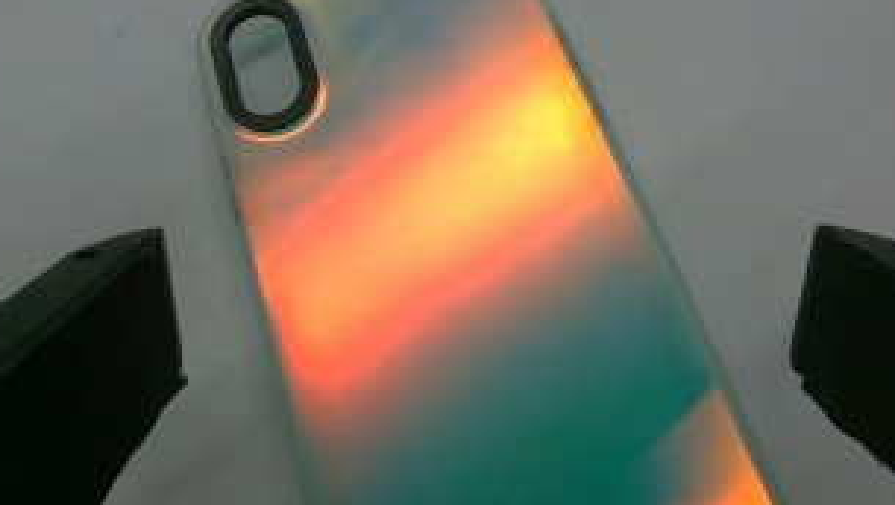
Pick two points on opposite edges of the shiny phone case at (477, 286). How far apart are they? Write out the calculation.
Real span ≈ 8.0 cm
Edges: (275, 351), (658, 229)
Span in the image = √((658 - 275)² + (351 - 229)²) = 402 px
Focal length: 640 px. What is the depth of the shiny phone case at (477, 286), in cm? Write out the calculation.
Distance from the camera = focal length × real span / span in the image = 640 × 8.0 / 402 = 12.7 cm
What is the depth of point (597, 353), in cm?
12.2
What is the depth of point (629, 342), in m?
0.123
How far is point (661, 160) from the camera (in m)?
0.136
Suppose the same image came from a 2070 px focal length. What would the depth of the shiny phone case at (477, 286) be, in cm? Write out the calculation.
Distance from the camera = focal length × real span / span in the image = 2070 × 8.0 / 402 = 41.2 cm
